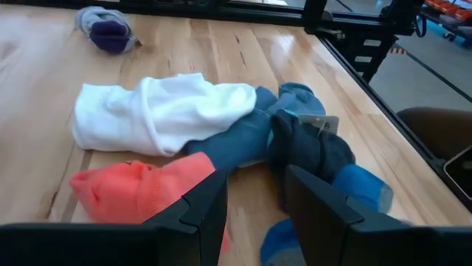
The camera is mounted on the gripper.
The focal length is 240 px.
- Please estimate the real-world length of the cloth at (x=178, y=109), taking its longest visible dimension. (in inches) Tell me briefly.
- close to 6.2 inches
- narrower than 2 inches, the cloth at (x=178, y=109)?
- no
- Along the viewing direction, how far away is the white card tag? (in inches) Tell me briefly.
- I'd say 8.5 inches.
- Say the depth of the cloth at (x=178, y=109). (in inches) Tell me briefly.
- Approximately 8.2 inches.
